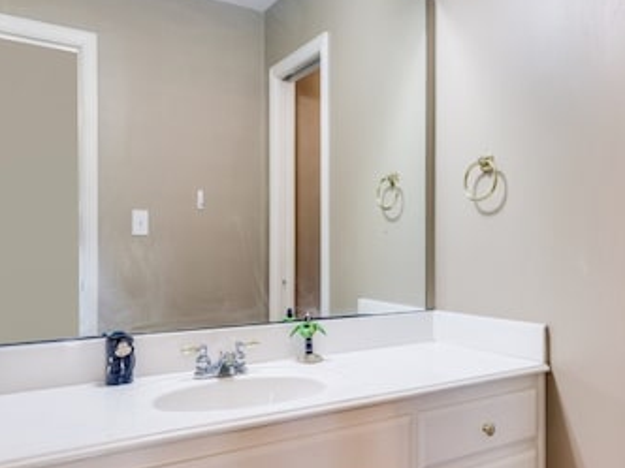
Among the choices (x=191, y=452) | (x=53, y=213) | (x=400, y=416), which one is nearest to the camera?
(x=191, y=452)

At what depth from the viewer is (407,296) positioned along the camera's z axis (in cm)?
199

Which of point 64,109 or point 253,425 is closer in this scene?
point 253,425

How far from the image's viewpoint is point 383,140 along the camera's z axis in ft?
6.66

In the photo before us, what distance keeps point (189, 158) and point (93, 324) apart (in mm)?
525

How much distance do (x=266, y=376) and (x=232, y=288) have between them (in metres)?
0.31

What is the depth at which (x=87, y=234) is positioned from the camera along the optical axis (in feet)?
5.18

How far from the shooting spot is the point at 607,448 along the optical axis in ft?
4.47

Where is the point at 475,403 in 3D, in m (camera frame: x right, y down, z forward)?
(0.43, 0.44, 1.41)

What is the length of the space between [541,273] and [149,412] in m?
1.09

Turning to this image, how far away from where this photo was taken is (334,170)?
1.97 meters

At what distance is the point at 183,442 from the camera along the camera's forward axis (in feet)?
3.55

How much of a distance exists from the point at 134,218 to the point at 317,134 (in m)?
0.66

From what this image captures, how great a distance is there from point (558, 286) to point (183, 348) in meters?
1.07

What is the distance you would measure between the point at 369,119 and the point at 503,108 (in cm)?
51

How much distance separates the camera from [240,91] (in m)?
1.81

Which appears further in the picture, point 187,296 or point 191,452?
point 187,296

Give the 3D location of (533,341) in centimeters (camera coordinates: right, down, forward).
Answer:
(65, 32, 157)

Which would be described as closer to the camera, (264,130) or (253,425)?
(253,425)

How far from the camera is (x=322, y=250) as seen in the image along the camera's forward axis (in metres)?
1.92

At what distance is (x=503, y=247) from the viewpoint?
1.70 meters

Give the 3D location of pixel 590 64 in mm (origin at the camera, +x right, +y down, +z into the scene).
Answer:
(752, -458, 1429)

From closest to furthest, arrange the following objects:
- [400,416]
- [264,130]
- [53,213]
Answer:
1. [400,416]
2. [53,213]
3. [264,130]
